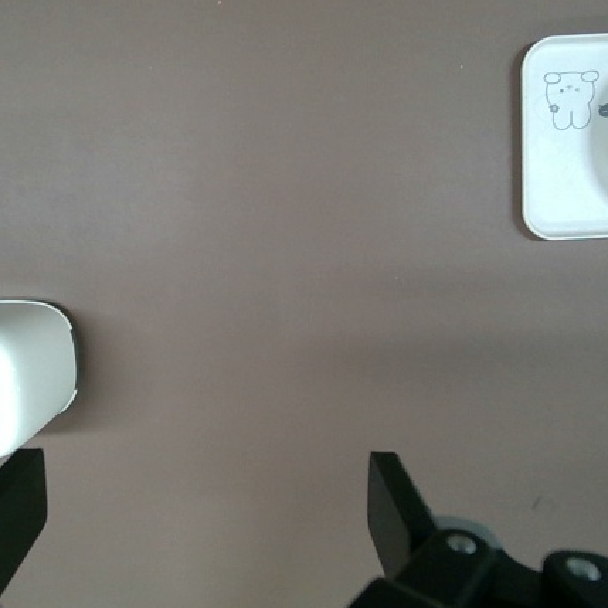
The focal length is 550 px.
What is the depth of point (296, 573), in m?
0.65
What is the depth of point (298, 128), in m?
0.61
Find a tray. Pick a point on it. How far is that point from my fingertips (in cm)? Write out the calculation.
Where the fingertips would meet: pixel (206, 484), depth ≈ 16.4 cm
Tray: pixel (578, 75), depth ≈ 60.0 cm
Ahead = object depth - fingertip depth = 60.0 - 16.4 = 43.6 cm
Right of the fingertips ≈ 38.3 cm
Down from the fingertips ≈ -28.4 cm
Straight-line distance = √(ahead² + right² + down²) = √(43.6² + 38.3² + (-28.4)²) = 64.6 cm
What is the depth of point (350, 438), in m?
0.64
